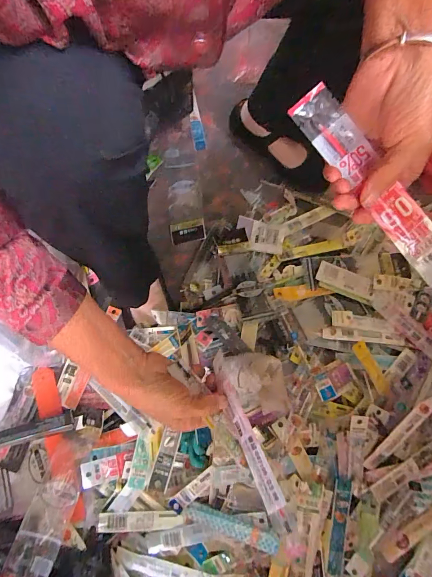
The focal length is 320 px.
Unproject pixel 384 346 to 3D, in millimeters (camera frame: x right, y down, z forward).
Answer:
(286, 100, 568)

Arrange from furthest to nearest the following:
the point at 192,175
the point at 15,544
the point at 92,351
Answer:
the point at 192,175, the point at 15,544, the point at 92,351

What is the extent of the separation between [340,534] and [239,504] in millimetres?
161

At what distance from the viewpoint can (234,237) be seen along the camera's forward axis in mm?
601

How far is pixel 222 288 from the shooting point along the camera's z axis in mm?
575

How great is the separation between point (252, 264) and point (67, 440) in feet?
1.373

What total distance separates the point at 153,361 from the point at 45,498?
29.7cm

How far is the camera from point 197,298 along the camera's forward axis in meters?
0.574

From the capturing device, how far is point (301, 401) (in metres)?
0.501

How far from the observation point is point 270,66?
508 mm

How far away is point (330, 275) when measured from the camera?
56.9 centimetres

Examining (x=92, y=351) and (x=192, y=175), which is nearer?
(x=92, y=351)

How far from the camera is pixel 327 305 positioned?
0.575m

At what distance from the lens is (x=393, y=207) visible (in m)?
0.276

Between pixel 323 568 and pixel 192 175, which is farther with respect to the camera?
pixel 192 175

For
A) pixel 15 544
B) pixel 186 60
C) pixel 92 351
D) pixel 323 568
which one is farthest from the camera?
pixel 323 568

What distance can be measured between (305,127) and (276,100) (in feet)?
0.973

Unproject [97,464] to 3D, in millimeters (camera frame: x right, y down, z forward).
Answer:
(-175, 258, 468)

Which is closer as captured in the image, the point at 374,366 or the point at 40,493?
the point at 40,493

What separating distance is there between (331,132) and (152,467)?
0.466 meters

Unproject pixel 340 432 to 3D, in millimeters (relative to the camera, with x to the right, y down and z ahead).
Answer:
(191, 221, 508)

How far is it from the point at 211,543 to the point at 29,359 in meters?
0.379

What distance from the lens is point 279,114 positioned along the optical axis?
0.522m
